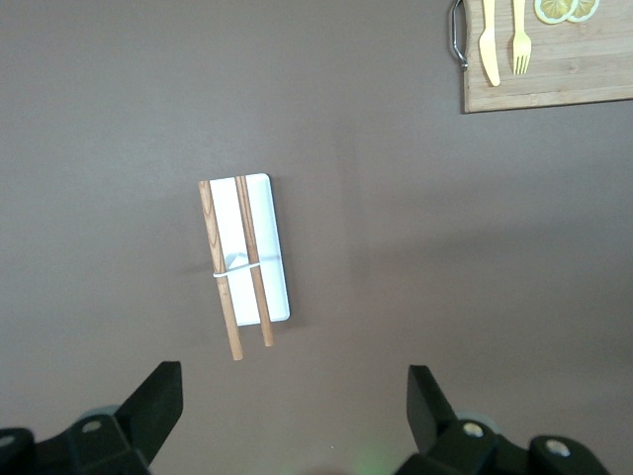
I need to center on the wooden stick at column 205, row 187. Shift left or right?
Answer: Left
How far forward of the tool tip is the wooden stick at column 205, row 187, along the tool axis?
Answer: 0.319 meters
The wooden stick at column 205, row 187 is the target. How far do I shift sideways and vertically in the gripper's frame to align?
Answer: Left: 0.132 meters, up: 0.102 meters
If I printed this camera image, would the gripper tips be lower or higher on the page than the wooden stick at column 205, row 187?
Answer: Lower
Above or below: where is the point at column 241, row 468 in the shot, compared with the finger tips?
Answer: Below
